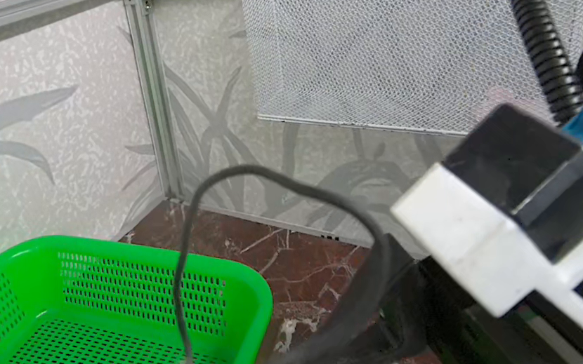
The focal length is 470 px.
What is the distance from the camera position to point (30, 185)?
0.634 meters

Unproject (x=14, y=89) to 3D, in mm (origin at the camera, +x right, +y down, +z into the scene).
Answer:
(-383, -119, 585)

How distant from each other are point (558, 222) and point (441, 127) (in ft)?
1.498

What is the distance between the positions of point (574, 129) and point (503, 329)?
78 mm

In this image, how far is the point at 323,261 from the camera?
27.65 inches

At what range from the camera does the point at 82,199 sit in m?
0.732

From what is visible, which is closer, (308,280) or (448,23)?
(448,23)

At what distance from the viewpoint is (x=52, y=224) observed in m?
0.682

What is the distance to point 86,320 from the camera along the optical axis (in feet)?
1.986

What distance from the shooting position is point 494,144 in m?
0.145

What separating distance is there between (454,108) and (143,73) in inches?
20.13

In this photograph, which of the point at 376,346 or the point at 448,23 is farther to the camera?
the point at 448,23

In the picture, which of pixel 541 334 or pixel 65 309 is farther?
pixel 65 309

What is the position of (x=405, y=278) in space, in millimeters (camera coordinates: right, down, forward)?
(48, 39, 231)

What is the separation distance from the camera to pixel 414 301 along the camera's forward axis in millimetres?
243

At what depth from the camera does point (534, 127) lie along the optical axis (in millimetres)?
141

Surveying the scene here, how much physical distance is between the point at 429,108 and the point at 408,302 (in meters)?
0.373

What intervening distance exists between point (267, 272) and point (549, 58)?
563mm

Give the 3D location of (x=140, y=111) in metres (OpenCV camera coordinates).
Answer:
(-0.280, -0.121, 0.831)

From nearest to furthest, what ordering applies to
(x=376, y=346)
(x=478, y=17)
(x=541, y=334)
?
(x=541, y=334), (x=376, y=346), (x=478, y=17)

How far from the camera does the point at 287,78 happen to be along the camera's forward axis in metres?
0.607

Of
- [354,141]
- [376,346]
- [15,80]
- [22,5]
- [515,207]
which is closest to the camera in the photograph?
[515,207]

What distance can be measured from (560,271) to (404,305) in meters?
0.096
